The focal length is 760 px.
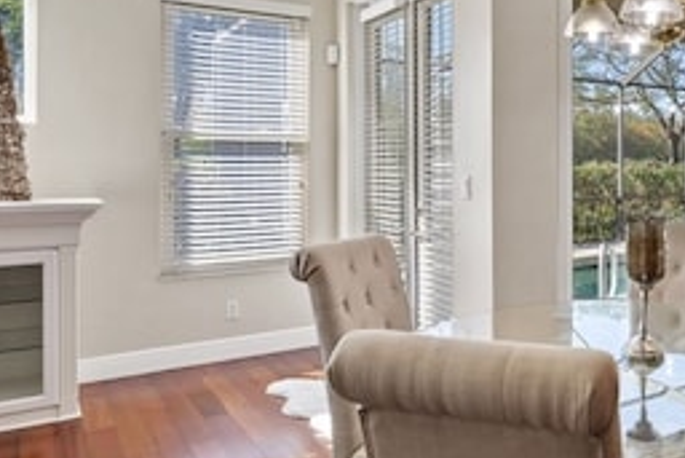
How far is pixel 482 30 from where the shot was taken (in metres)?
3.30

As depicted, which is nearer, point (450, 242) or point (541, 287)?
point (541, 287)

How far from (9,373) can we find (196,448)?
1108mm

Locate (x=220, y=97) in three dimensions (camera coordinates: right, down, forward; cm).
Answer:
(-69, -82, 498)

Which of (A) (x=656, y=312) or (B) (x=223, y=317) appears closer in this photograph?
(A) (x=656, y=312)

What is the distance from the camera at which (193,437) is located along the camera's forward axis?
3.78m

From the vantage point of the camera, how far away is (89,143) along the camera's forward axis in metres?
4.69

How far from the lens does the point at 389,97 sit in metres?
4.66

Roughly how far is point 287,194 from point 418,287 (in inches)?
48.8

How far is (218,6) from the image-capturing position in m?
4.89

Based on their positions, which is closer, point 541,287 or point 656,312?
point 656,312

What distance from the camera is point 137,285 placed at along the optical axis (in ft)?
16.0

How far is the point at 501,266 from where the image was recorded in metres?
3.26

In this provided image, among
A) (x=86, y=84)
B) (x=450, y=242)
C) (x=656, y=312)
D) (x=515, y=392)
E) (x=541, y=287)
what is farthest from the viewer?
(x=86, y=84)

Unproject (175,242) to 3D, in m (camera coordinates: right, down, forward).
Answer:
(-0.92, 0.06, 4.95)

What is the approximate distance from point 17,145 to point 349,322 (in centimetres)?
252

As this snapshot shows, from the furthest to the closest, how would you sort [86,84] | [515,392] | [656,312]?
[86,84]
[656,312]
[515,392]

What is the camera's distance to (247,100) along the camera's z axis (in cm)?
505

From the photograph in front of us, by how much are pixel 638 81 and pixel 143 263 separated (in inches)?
120

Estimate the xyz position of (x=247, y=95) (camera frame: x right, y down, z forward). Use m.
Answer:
(-0.54, -0.85, 5.05)

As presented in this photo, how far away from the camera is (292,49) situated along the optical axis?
511 cm

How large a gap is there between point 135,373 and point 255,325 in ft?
2.34

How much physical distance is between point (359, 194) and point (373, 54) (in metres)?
0.90
